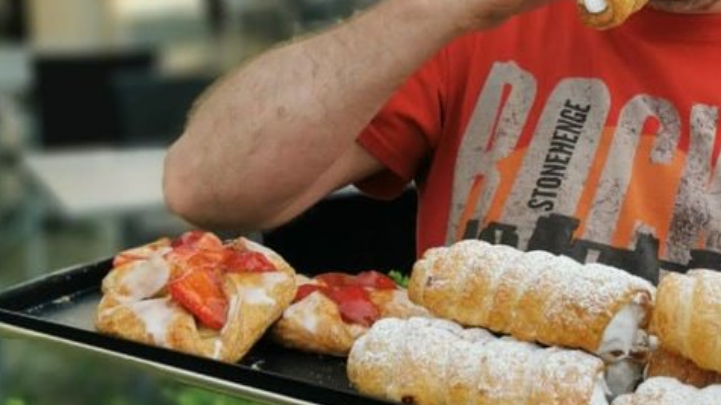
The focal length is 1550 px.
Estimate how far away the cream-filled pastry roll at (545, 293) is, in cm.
148.1
